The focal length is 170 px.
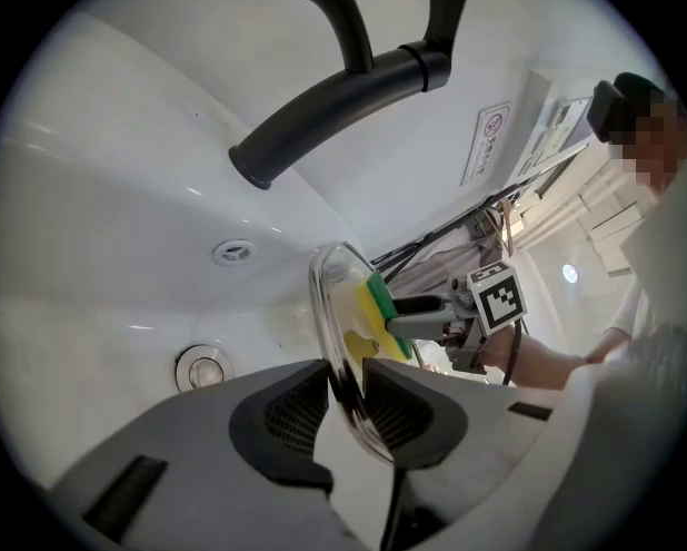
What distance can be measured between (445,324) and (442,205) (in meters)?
0.45

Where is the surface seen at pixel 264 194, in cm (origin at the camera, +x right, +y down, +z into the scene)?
(-6.6, -6.8, 12.4)

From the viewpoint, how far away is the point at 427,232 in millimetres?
582

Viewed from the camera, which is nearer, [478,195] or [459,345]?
[459,345]

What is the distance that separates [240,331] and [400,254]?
59.8 centimetres

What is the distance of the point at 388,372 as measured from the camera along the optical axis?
0.08 metres

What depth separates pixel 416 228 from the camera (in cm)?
54.5

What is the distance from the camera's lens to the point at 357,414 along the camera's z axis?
0.09m

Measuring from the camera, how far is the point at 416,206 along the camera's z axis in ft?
1.41

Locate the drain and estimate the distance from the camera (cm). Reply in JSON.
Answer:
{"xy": [198, 367], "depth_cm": 11.2}

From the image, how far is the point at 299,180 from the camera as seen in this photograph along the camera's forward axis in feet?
0.64

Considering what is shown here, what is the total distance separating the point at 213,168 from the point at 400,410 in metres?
0.17

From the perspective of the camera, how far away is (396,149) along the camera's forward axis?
24.0cm

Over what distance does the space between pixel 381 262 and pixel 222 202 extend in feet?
2.00

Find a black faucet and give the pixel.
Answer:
[331,100]

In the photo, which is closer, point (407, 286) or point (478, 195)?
point (478, 195)

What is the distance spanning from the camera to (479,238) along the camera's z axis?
695 mm

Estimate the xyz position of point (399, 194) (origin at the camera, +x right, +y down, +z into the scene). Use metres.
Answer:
(0.130, -0.189, 0.355)

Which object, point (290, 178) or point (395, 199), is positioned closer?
point (290, 178)
